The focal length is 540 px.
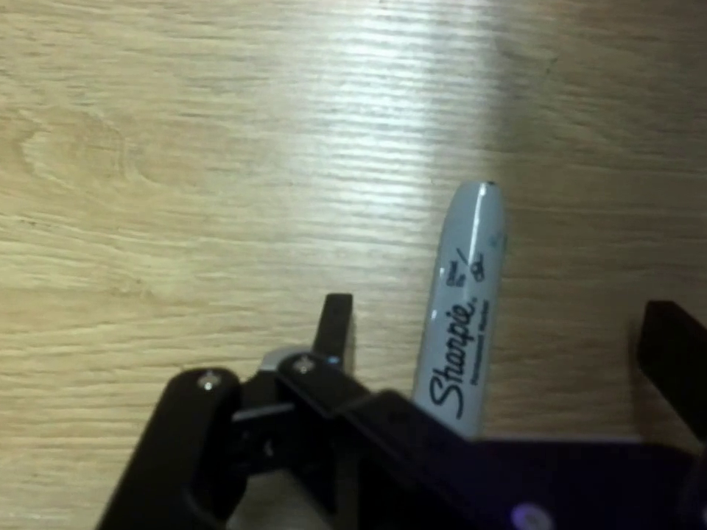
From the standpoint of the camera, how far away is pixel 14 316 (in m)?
0.17

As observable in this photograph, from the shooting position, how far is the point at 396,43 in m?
0.18

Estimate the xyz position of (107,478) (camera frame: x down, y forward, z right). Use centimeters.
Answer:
(6.3, 16.5, -7.3)

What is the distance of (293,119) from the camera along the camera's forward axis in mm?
177

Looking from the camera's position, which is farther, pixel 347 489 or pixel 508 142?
pixel 508 142

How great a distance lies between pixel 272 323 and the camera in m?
0.17

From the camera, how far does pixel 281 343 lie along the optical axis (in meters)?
0.17

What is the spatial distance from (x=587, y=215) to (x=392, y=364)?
78mm

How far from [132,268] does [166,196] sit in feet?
0.08

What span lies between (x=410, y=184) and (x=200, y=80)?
77 millimetres

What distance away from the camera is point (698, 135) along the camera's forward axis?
17.0 centimetres

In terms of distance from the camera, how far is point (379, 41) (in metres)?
0.18

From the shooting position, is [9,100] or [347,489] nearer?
[347,489]

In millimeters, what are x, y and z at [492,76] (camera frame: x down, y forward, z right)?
(-62, 176, 46)

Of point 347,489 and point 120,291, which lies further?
point 120,291

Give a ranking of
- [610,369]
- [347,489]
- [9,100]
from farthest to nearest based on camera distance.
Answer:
[9,100] → [610,369] → [347,489]

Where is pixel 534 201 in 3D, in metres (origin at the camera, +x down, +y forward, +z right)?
(-0.020, 0.170, 0.058)

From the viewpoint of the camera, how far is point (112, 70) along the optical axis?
182mm

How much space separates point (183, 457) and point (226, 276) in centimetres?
8.7

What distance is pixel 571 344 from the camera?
0.16 m

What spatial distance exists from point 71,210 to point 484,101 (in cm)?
13.7

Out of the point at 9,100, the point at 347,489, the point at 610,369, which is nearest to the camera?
the point at 347,489

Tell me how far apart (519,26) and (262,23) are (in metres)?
0.09
